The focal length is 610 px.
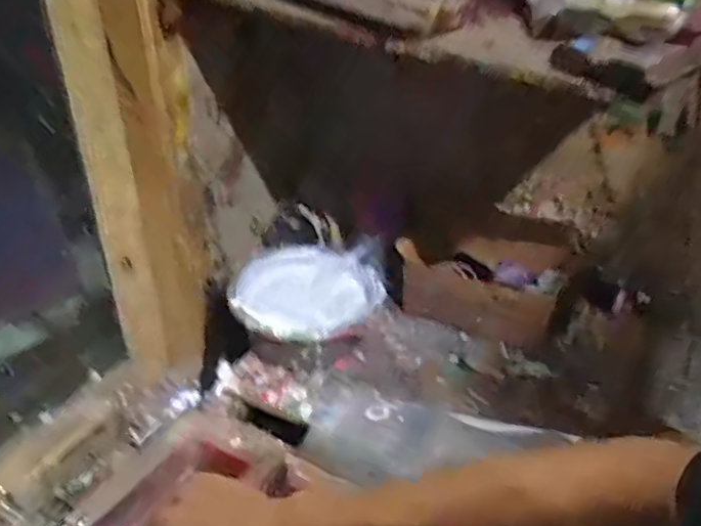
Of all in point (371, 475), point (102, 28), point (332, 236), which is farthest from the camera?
point (332, 236)

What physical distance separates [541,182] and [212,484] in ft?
2.013

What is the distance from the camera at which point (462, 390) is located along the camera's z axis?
2.461 ft

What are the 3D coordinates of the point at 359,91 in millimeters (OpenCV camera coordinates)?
(11, -204, 721)

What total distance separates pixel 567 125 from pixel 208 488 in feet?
1.825

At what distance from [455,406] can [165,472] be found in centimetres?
33.8

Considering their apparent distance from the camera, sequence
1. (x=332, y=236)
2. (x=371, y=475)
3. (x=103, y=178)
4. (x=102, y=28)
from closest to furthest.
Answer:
1. (x=371, y=475)
2. (x=102, y=28)
3. (x=103, y=178)
4. (x=332, y=236)

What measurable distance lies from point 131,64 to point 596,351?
2.176 feet

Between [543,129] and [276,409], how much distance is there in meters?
0.462

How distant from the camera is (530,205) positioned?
0.845 m

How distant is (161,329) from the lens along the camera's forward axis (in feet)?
2.986

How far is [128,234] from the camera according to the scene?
828 millimetres

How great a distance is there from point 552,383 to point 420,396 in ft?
0.544

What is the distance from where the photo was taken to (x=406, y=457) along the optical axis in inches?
24.79

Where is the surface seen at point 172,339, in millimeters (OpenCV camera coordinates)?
(-270, 116, 921)

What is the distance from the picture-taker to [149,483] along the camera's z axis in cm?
57.7

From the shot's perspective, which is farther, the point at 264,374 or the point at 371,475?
the point at 264,374

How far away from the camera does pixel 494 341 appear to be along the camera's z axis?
80.2cm

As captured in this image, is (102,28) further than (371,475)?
Yes

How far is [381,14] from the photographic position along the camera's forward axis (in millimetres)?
595

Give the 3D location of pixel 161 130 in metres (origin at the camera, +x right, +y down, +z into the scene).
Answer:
(-0.242, -0.170, 0.776)

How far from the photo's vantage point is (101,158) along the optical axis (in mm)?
765
